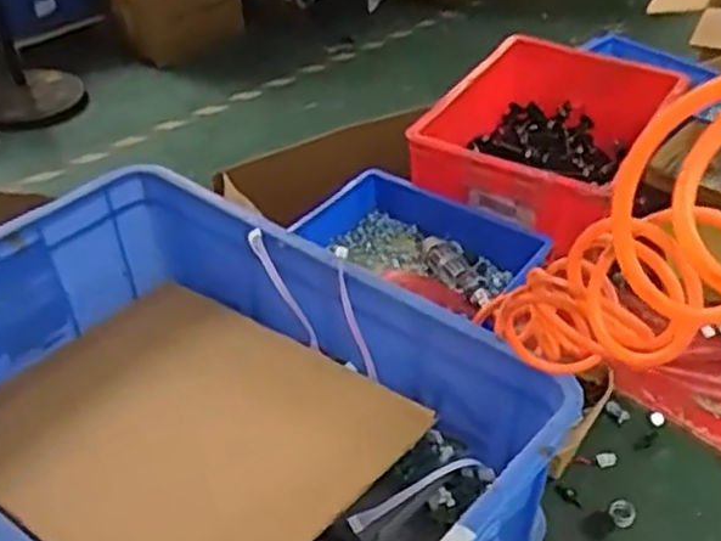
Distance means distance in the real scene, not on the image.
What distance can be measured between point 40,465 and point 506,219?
2.171 ft

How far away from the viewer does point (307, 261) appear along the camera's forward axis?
0.876m

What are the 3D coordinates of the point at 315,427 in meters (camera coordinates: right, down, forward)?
(-0.042, 0.151, 0.786)

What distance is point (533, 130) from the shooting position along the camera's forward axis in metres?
1.368

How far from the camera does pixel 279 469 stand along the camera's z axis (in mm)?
745

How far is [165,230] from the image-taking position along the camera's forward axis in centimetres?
98.9

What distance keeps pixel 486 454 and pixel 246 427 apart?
23.4 centimetres

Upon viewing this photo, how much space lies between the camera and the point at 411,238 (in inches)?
45.56

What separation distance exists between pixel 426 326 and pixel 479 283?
201mm

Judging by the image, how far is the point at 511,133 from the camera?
1376mm

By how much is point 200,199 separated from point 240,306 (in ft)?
0.412

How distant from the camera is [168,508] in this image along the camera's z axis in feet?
2.364

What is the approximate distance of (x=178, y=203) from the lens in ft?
3.187

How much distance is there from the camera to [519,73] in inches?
53.86

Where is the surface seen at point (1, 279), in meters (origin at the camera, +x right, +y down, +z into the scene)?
(-0.367, 0.014, 0.893)

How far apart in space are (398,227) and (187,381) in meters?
0.435

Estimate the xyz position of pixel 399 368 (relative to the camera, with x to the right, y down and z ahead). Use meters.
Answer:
(0.040, 0.101, 0.829)
